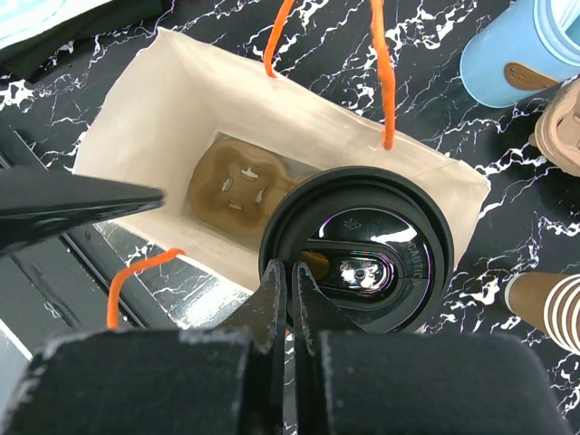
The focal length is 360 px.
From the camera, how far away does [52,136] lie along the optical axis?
44.7 centimetres

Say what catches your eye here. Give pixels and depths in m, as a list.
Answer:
- takeout coffee (362, 240): 0.150 m

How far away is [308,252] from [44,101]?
0.466 metres

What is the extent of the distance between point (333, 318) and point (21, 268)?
506 millimetres

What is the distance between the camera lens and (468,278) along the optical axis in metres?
0.479

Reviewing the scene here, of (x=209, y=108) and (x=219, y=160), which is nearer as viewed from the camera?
(x=209, y=108)

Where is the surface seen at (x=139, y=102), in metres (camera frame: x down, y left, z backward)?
(-0.071, 0.093, -0.212)

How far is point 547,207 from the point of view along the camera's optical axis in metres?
0.482

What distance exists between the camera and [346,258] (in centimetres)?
15.3

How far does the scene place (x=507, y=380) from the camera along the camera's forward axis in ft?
0.103

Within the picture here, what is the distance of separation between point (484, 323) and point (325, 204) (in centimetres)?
44.0

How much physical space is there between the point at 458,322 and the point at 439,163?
1.129ft

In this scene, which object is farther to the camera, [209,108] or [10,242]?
[209,108]

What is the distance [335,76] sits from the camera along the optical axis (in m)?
0.463

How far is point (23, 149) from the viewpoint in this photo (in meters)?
0.445

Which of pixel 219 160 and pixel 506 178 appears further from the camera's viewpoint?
pixel 506 178

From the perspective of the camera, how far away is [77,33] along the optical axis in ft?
1.411

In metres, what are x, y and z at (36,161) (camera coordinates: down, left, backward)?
(-0.076, 0.327, -0.446)
